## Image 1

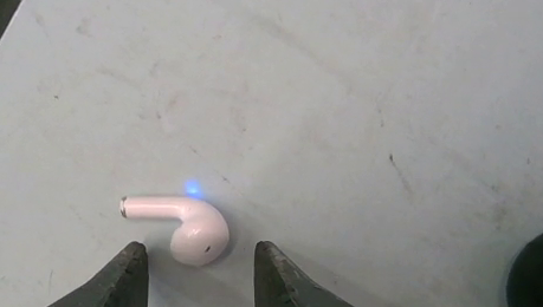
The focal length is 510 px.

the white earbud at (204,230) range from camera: 144 mm
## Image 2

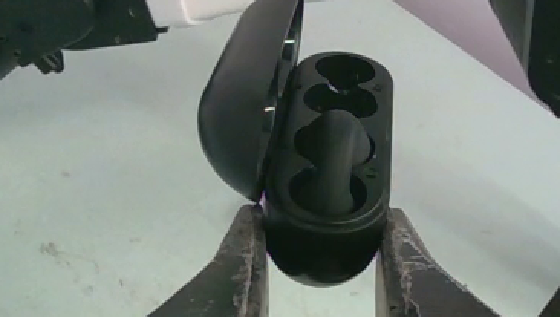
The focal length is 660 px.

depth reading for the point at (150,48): 649 mm
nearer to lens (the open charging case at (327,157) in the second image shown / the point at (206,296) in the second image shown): the point at (206,296) in the second image shown
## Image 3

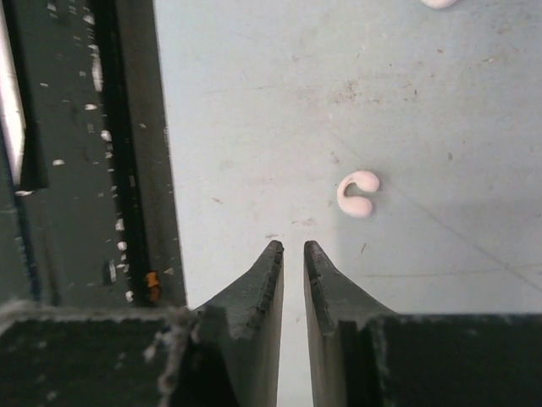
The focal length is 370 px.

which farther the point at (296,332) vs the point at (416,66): the point at (296,332)
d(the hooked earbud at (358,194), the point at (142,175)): 133 mm
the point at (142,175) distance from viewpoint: 230 mm
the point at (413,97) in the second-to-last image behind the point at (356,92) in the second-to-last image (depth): 583 mm
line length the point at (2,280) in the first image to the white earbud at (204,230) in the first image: 64 mm
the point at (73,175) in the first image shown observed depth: 142 mm
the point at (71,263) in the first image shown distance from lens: 145 mm
